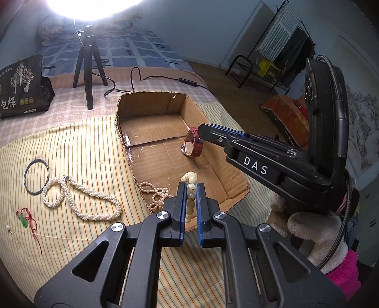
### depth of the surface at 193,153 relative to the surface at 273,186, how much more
Approximately 184 millimetres.

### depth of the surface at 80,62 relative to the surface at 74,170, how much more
Approximately 51 millimetres.

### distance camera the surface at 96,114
Roughly 278 millimetres from the viewpoint.

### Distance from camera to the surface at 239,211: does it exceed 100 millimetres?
yep

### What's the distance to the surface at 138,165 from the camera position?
Approximately 245 millimetres.

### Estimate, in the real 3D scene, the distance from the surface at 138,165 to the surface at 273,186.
Just about 220 millimetres.

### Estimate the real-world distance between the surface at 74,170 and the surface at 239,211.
It's about 324 millimetres.

